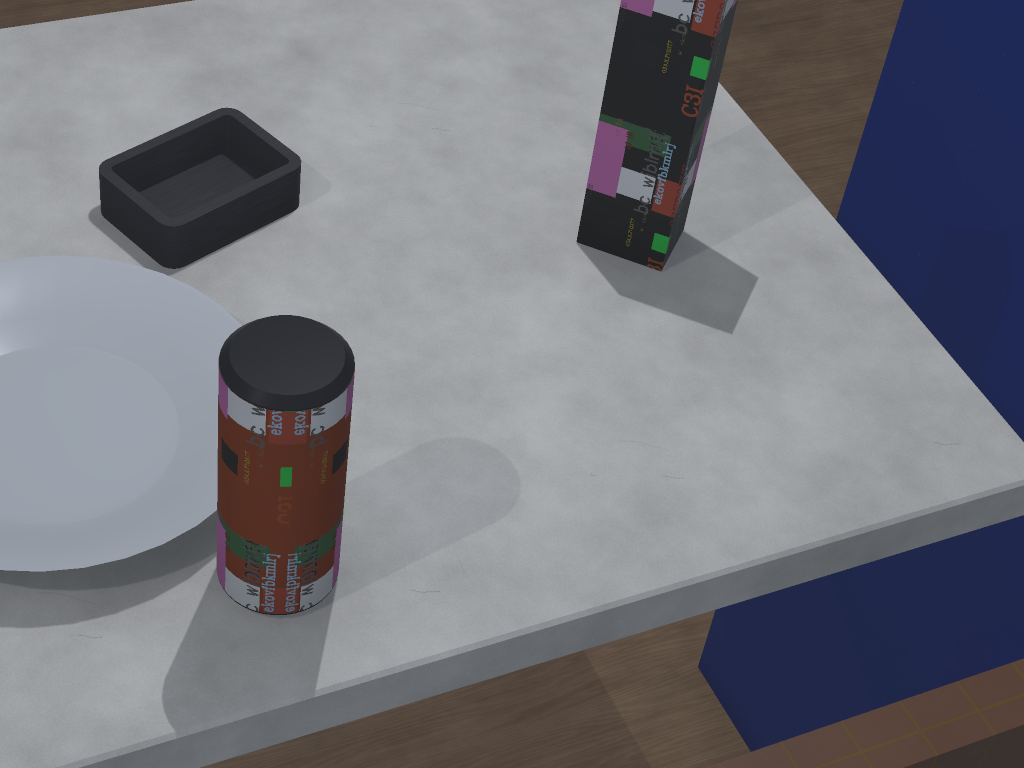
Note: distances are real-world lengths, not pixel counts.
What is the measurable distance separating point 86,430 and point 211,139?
21.4 cm

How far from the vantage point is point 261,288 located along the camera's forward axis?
0.948 metres

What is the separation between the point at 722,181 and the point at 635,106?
0.140 meters

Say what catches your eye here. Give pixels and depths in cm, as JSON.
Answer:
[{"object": "can", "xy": [282, 462], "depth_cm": 73.0}]

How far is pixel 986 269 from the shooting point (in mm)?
1391

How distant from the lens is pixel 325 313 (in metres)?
0.941

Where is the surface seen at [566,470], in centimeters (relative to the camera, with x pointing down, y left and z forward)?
(4.1, -2.6, 88.3)

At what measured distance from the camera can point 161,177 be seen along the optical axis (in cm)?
99.2

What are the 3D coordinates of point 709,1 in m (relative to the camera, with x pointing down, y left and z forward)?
(-0.181, -0.093, 0.878)

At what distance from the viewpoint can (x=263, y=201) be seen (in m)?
0.970

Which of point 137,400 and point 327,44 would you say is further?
point 327,44

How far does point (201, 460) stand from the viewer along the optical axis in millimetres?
847

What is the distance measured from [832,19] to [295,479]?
2.361 meters

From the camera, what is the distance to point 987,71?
133.9 cm

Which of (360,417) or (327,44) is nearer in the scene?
(360,417)

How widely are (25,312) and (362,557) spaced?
214 millimetres

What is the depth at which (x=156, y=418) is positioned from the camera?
34.26 inches

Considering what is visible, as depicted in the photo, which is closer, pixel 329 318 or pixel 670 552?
pixel 670 552
